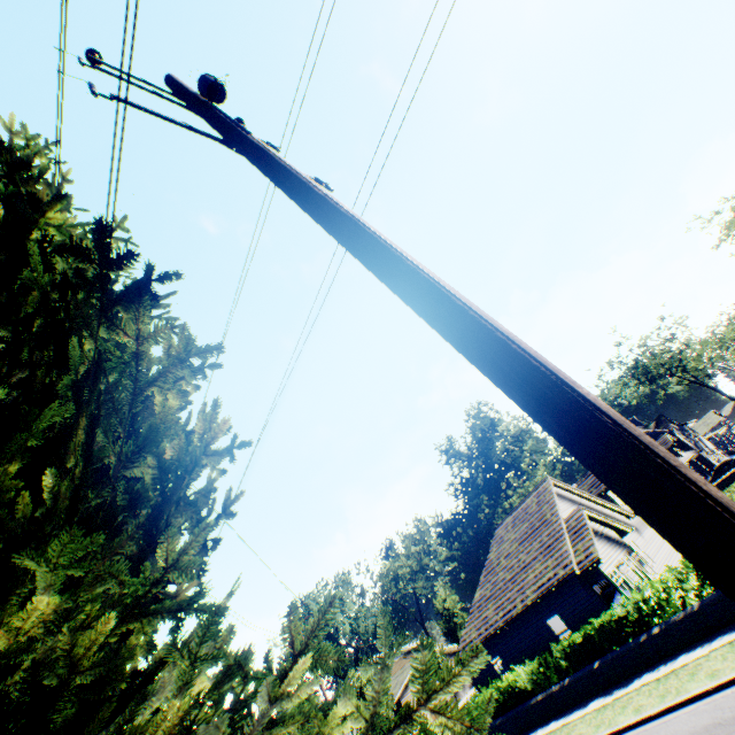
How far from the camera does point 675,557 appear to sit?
23.5 m

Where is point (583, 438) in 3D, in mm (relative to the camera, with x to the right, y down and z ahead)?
(722, 236, 1226)

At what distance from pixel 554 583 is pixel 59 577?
22.2 meters

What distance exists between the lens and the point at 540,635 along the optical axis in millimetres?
19078

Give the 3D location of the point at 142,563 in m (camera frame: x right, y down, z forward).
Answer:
(-1.48, 1.29, 2.42)

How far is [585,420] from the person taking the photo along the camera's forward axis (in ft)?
4.05

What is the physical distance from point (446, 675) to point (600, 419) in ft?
3.45

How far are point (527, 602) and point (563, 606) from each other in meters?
1.79

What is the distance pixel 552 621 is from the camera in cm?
2794

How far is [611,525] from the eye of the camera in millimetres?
20219

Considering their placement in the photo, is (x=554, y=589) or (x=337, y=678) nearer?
(x=554, y=589)

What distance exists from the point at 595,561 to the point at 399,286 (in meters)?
20.9

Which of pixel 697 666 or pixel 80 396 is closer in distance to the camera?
pixel 80 396

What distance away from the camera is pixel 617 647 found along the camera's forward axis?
14430 millimetres

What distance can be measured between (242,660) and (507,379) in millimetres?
1702

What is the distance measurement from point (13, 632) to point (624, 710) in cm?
1704

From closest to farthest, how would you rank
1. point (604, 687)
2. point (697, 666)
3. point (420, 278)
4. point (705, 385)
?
point (420, 278)
point (697, 666)
point (604, 687)
point (705, 385)

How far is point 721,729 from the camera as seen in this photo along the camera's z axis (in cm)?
808

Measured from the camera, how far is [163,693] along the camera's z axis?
7.06 ft

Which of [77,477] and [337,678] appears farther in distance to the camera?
[337,678]

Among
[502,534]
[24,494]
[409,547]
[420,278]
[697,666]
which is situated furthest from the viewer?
[409,547]

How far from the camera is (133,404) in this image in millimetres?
2281

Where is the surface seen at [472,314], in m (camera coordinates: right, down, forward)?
(0.46, -0.23, 1.60)
